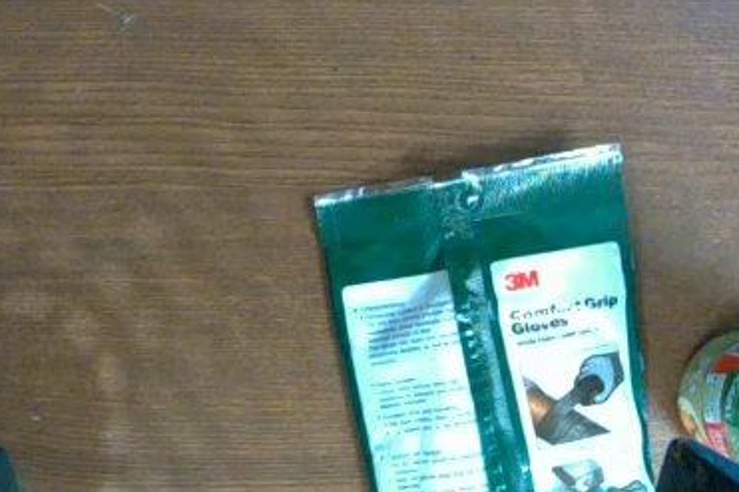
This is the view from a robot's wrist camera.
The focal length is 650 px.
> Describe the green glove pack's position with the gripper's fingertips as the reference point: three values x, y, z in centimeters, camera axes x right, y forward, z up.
(6.5, 20.4, 3.0)
